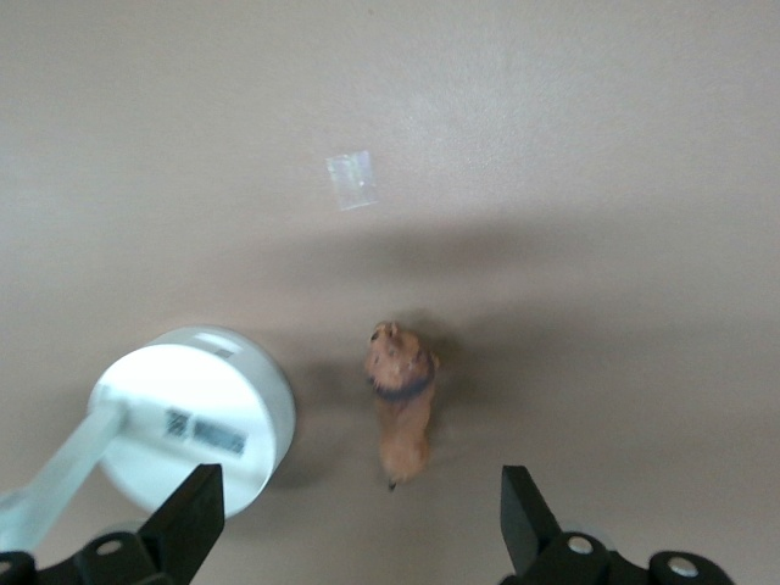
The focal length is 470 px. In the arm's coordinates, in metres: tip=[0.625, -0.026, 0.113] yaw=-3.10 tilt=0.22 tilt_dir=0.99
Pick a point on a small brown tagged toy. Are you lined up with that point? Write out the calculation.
Small brown tagged toy: pixel (399, 366)
Spot straight below the gripper: (387, 399)
Error right in the picture ≈ 0.006 m
Error up in the picture ≈ 0.018 m
Picture right, in the arm's axes = (cos(yaw), sin(yaw)) = (cos(-3.10), sin(-3.10)) = (-0.999, -0.042)
Picture up, in the arm's axes = (-sin(yaw), cos(yaw)) = (0.042, -0.999)
Move = error right × picture right + error up × picture up = 0.006 × (-0.999, -0.042) + 0.018 × (0.042, -0.999) = (-0.005, -0.018) m
Target = tip + move = (0.625, -0.026) + (-0.005, -0.018) = (0.620, -0.044) m
Distance to move = √((-0.005)² + (-0.018)²) = 0.019 m
Lined up (within 0.02 m)? 0.019 < 0.02, so yes
